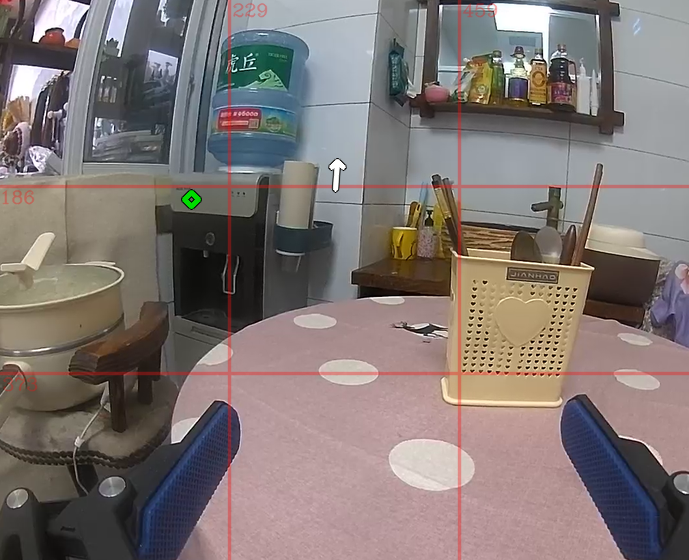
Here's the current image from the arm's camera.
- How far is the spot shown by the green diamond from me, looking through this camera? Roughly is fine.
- 1006 mm
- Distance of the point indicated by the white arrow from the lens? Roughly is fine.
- 1130 mm
